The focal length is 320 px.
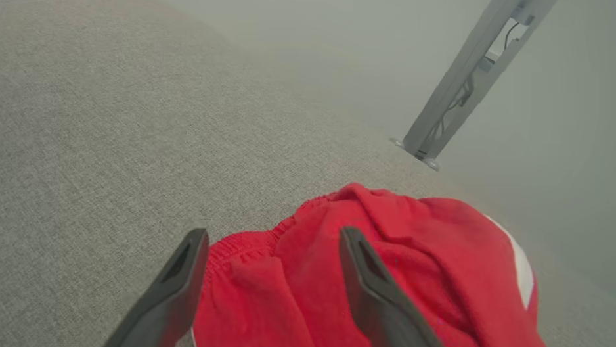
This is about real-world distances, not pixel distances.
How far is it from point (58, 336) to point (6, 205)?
8.8 cm

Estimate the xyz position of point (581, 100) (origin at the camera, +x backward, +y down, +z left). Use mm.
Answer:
(-495, -99, -377)

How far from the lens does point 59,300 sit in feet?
0.446

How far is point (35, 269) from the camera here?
0.467 feet

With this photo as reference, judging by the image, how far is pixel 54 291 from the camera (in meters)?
0.138

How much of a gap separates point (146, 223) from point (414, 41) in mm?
551

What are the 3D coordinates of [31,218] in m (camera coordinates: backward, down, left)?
(-0.160, 0.024, 0.153)

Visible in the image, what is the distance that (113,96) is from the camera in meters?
0.256

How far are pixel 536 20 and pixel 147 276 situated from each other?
1.923ft

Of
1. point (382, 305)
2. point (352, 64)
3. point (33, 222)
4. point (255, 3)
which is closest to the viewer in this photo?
point (382, 305)

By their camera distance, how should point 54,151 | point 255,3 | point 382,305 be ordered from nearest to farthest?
point 382,305 → point 54,151 → point 255,3

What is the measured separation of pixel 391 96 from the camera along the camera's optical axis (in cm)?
64.3

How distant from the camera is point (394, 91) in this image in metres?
0.637

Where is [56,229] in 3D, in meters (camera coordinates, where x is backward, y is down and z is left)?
(-0.160, 0.030, 0.138)

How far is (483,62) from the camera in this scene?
55.4 cm

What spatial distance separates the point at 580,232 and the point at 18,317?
27.37 inches

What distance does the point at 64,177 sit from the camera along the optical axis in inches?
7.25

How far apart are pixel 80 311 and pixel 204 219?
81 millimetres

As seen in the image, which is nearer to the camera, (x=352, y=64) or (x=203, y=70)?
(x=203, y=70)

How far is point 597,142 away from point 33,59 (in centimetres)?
68.5

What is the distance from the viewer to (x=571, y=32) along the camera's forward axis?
48.0 centimetres

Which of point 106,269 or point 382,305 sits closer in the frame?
point 382,305

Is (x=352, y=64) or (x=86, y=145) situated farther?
(x=352, y=64)
